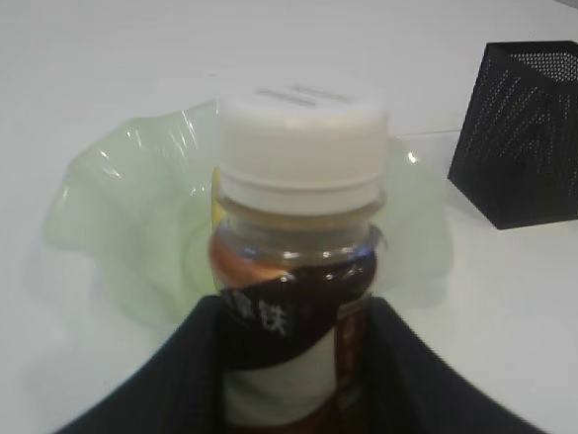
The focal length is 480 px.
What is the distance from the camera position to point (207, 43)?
63.3cm

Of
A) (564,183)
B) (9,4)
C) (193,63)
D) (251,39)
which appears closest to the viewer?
(564,183)

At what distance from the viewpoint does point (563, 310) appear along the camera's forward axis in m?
0.29

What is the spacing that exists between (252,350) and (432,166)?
357 millimetres

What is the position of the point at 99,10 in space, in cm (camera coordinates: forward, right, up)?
(72.5, -28.4, 31.0)

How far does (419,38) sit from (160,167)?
0.53m

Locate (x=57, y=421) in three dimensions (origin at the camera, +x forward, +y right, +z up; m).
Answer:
(0.216, -0.101, -0.089)

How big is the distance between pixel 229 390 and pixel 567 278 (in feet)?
0.93

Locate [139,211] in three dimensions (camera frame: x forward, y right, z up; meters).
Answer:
(0.313, -0.096, 0.004)

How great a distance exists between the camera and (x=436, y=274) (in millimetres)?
306

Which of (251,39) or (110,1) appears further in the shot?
(110,1)

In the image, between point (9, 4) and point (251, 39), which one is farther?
point (9, 4)

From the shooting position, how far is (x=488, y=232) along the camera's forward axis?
0.35m

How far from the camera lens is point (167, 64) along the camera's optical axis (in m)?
0.56

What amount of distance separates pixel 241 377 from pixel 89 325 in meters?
0.19

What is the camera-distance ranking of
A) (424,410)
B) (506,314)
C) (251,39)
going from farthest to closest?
(251,39) → (506,314) → (424,410)

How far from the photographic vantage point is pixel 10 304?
265 millimetres

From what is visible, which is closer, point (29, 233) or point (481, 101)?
point (29, 233)

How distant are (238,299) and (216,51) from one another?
1.891 feet

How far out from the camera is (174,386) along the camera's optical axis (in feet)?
0.26

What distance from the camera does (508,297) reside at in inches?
11.70

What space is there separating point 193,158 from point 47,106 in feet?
0.67

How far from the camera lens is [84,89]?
494 mm
